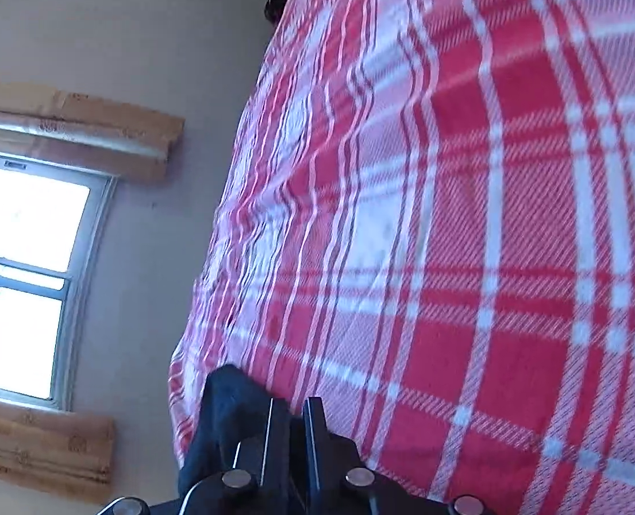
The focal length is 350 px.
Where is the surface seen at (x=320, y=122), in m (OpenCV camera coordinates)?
(0.004, -0.109, 0.269)

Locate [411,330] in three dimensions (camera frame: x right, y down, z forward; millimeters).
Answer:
(40, 30, 143)

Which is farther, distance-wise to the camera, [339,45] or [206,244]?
[206,244]

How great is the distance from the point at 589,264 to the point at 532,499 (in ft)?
0.245

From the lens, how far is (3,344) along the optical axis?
0.920 meters

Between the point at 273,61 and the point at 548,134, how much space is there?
45.1 centimetres

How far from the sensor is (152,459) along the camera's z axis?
1124 mm

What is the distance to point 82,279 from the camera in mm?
1063

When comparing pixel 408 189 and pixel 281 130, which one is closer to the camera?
pixel 408 189

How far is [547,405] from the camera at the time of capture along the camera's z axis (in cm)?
8.5

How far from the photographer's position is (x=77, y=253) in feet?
3.487

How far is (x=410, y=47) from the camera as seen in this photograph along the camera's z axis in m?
0.194

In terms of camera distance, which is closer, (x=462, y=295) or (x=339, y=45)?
(x=462, y=295)

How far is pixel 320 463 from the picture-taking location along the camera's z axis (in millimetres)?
80

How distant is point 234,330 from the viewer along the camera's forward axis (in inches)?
11.45

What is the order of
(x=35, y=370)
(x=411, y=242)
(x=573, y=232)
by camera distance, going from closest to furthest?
(x=573, y=232)
(x=411, y=242)
(x=35, y=370)

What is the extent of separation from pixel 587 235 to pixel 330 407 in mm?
140

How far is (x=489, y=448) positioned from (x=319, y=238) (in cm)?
16.0

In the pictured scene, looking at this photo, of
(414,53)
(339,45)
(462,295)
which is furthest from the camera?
(339,45)

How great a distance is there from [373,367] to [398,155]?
0.109 m

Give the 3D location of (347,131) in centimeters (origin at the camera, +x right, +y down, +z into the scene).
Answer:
(2.1, -8.6, 23.1)

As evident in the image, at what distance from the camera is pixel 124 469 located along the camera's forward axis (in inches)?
41.71

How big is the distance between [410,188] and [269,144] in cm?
22.4
